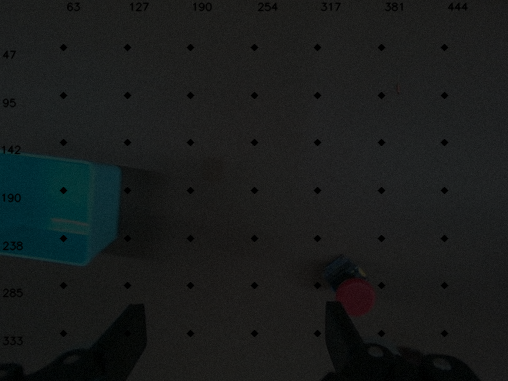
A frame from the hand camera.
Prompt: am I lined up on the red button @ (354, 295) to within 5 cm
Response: No

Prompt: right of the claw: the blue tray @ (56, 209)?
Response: No

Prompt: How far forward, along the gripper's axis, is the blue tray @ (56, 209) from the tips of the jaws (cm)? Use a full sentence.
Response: Along the gripper's pointing direction, the blue tray @ (56, 209) lies ahead of the fingertips by 21.7 cm.

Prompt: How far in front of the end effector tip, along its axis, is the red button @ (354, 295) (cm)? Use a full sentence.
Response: In the gripper's forward direction, the gap from the tips to the red button @ (354, 295) measures 12.9 cm.

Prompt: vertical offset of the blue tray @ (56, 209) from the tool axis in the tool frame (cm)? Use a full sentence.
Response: The gripper's vertical error to the blue tray @ (56, 209), expressed in its own frame, is 2.4 cm up.

